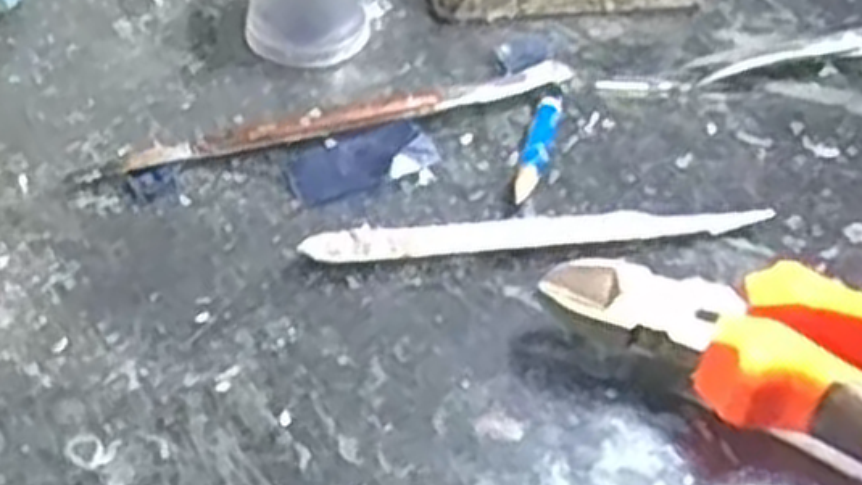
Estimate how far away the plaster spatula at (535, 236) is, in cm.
38.0
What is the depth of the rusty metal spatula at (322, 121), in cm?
42.5
